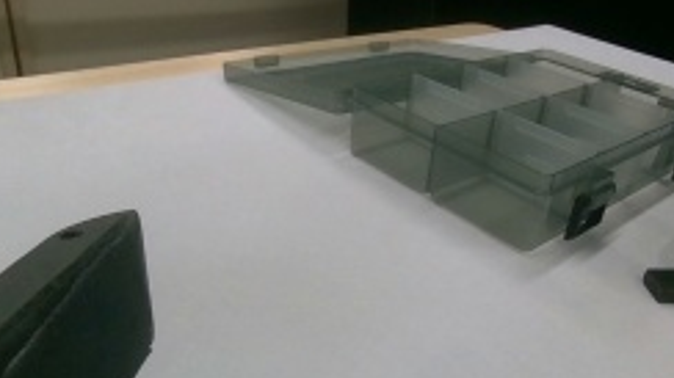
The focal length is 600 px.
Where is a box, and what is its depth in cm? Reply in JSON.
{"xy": [526, 133], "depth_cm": 30.8}
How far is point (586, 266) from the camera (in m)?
0.272
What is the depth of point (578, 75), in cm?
41.9
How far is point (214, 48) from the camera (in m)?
1.687
